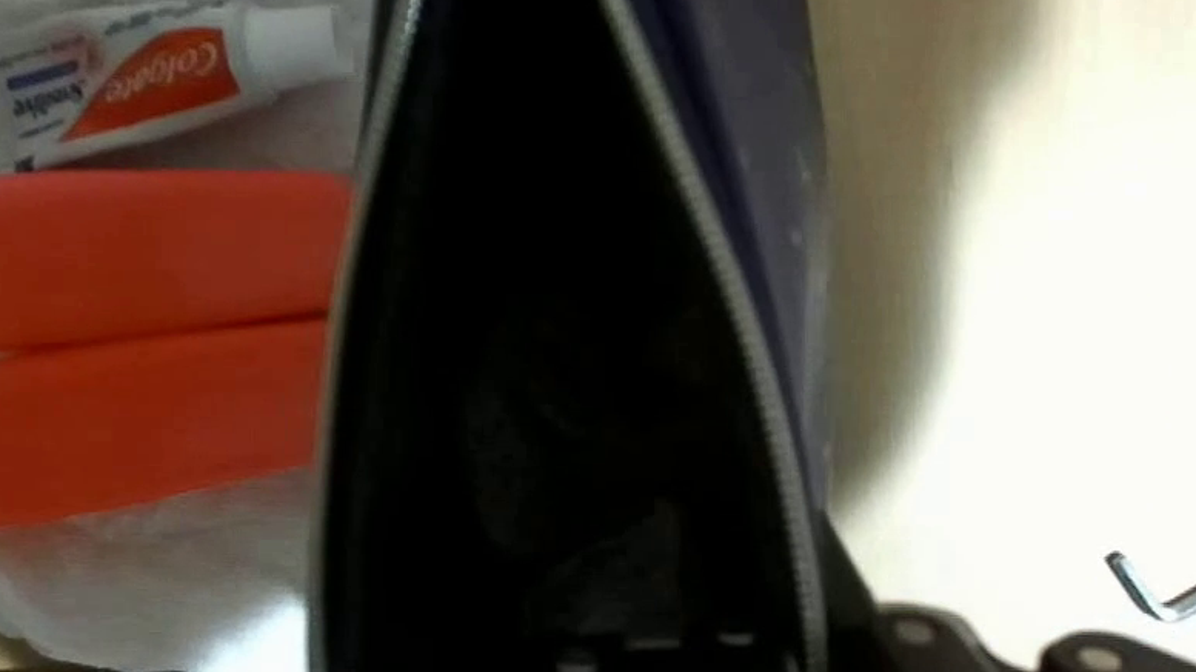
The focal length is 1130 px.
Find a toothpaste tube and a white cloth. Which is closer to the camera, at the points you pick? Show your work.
Toothpaste tube: pixel (114, 76), depth: about 27.0 cm
White cloth: pixel (156, 588), depth: about 29.9 cm
Depths: 27.0 < 29.9
Closer: toothpaste tube
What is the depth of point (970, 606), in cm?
28.5
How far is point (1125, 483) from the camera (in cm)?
27.6
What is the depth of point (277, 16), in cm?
25.6
